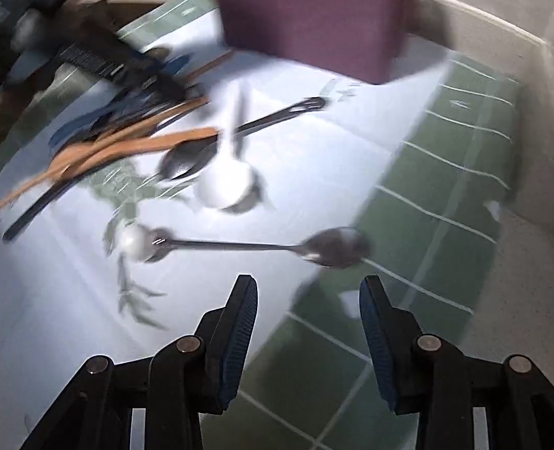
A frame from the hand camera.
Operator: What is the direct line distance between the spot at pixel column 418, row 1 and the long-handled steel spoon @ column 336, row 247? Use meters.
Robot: 0.291 metres or so.
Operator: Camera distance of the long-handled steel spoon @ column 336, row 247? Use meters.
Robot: 0.173 metres or so.
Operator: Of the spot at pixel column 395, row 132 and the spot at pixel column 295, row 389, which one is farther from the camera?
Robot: The spot at pixel column 395, row 132 is further away.
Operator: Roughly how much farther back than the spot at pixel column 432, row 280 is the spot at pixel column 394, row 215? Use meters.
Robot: The spot at pixel column 394, row 215 sits 0.025 metres further back.
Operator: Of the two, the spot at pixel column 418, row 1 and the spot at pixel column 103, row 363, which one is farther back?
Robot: I think the spot at pixel column 418, row 1.
